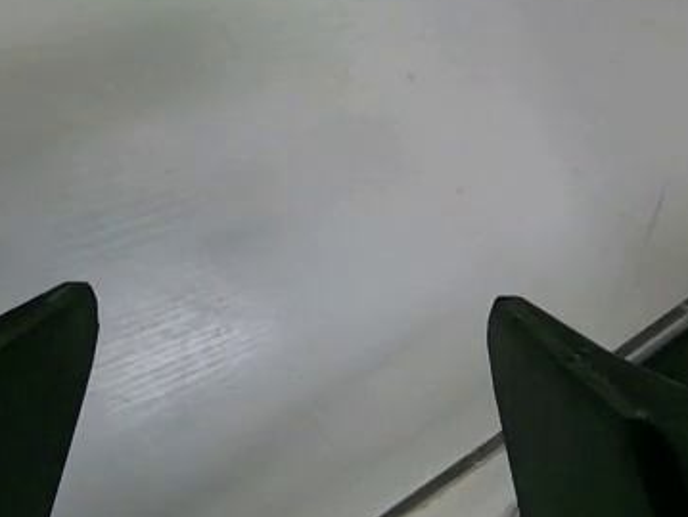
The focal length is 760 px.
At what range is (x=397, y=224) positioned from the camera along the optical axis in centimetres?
33.9

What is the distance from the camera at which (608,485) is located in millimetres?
90

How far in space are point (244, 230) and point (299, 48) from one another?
76 millimetres

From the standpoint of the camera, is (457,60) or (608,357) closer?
(608,357)

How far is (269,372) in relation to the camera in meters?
0.306

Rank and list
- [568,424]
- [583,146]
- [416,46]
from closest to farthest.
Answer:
[568,424] < [416,46] < [583,146]

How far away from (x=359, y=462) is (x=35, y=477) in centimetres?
23.6

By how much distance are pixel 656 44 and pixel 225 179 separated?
12.02 inches

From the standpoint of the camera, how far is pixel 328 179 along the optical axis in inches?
12.29

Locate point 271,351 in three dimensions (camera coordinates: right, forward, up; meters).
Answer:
(-0.030, 0.305, -0.037)

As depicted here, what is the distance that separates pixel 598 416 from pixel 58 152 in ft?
0.664

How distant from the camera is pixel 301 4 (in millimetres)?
293

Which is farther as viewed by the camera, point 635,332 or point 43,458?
point 635,332

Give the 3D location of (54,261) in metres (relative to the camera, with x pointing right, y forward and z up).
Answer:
(-0.096, 0.246, -0.001)

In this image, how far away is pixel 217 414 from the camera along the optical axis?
0.293m

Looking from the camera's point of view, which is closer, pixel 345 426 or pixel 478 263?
pixel 345 426

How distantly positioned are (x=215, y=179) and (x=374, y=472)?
15.8 cm

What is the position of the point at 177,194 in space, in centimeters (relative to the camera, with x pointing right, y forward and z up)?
(-6.1, 27.1, 2.3)

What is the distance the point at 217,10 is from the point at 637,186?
0.294 meters

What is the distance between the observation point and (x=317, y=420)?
325 millimetres

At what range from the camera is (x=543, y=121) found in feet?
1.294

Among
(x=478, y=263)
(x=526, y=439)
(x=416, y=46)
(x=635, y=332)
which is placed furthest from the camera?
(x=635, y=332)

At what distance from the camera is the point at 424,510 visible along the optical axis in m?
0.371
